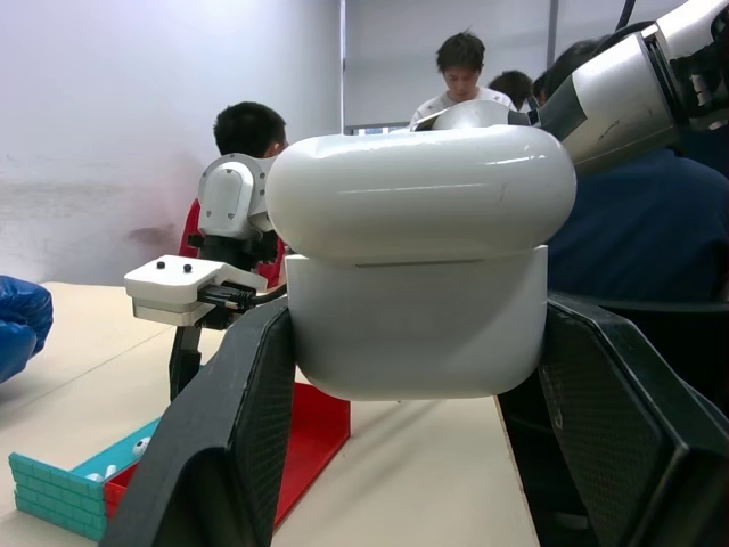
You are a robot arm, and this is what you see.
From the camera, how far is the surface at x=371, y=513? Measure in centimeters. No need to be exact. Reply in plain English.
From the lens, the surface at x=371, y=513 is about 26 centimeters away.
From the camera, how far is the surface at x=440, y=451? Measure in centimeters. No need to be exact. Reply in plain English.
From the lens, the surface at x=440, y=451 is about 32 centimeters away.
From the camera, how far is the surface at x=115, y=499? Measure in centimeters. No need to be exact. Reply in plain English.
From the lens, the surface at x=115, y=499 is about 22 centimeters away.
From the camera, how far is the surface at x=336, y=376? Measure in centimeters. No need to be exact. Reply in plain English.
From the lens, the surface at x=336, y=376 is about 9 centimeters away.
